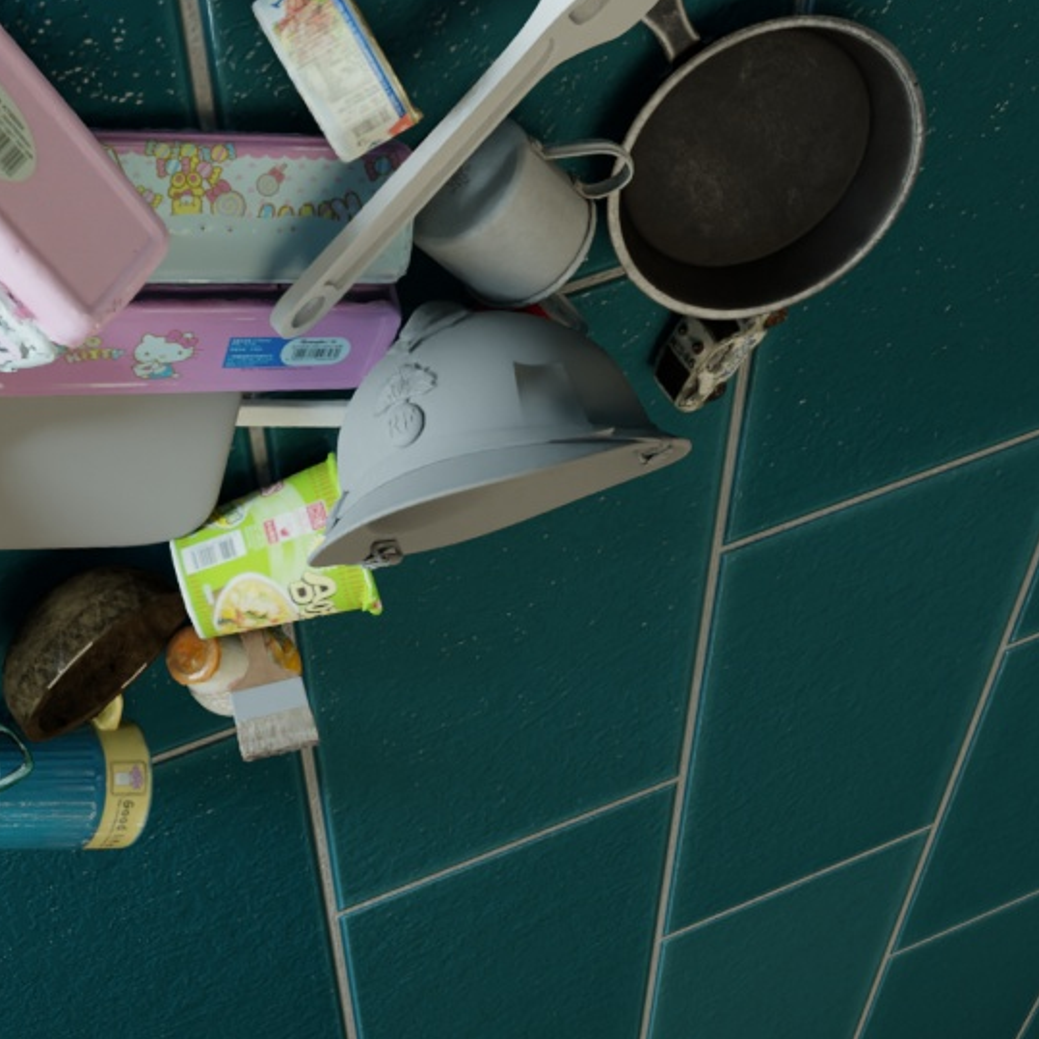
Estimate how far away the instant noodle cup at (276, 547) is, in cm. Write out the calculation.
Endpoints: (194, 627), (371, 572)
True span: about 11.0 cm
Span in the image = sqrt((371 - 194)^2 + (627 - 572)^2) = 185 px
Focal length: about 1770 px
Depth = focal length * true span / span in the image = 1770 * 11.0 / 185 = 105.2 cm
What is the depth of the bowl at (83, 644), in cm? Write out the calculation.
Endpoints: (15, 725), (168, 584)
True span: about 12.2 cm
Span in the image = sqrt((168 - 15)^2 + (725 - 584)^2) = 208 px
Depth = focal length * true span / span in the image = 1770 * 12.2 / 208 = 103.8 cm
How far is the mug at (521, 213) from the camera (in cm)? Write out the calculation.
Endpoints: (608, 140), (482, 299)
True span: about 10.5 cm
Span in the image = sqrt((608 - 482)^2 + (299 - 140)^2) = 203 px
Depth = focal length * true span / span in the image = 1770 * 10.5 / 203 = 91.6 cm
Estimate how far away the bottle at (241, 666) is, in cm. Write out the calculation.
Endpoints: (167, 667), (302, 667)
True span: about 8.5 cm
Span in the image = 302 - 167 = 135 px
Depth = focal length * true span / span in the image = 1770 * 8.5 / 135 = 111.4 cm
